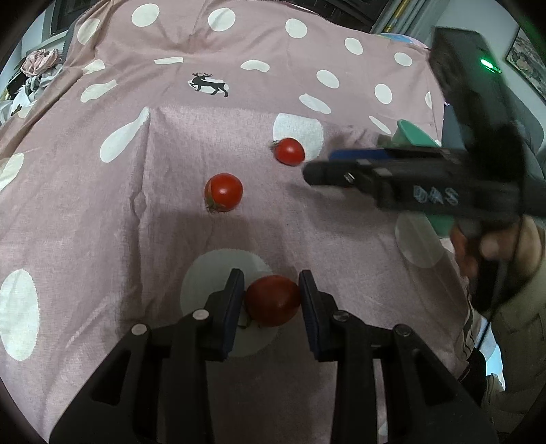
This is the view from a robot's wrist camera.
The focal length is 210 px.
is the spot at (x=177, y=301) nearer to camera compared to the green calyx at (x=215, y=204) yes
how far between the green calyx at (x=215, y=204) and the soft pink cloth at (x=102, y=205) approximately 8.1 cm
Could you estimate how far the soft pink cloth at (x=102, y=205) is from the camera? approximately 10.3 cm
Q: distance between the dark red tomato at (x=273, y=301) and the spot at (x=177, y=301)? approximately 5.1 cm
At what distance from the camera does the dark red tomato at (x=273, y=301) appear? approximately 10.3 cm
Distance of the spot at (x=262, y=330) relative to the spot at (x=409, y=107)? approximately 73.1 cm
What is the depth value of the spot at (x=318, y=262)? approximately 15.7 cm
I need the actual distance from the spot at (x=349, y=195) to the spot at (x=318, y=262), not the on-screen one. approximately 9.5 cm
